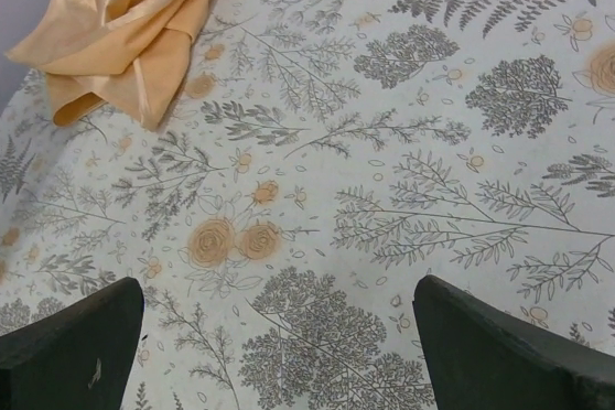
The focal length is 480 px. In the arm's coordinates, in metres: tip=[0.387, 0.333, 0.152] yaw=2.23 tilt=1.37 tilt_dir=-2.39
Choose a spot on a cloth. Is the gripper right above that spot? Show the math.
Cloth: pixel (108, 44)
Spot straight below the gripper: (386, 370)
Offset right in the image ≈ -0.222 m
Offset up in the image ≈ 0.310 m
Image right, in the arm's axes = (cos(yaw), sin(yaw)) = (cos(2.23), sin(2.23)) = (-0.612, 0.790)
Image up, in the arm's axes = (-sin(yaw), cos(yaw)) = (-0.790, -0.612)
Move = offset right · image right + offset up · image up = -0.222 · (-0.612, 0.790) + 0.310 · (-0.790, -0.612) = (-0.109, -0.365) m
Goal = tip + move = (0.387, 0.333) + (-0.109, -0.365) = (0.278, -0.032) m
Length of the move = √((-0.109)² + (-0.365)²) = 0.381 m
Lined up (within 0.02 m)? 0.381 ≥ 0.02, so no
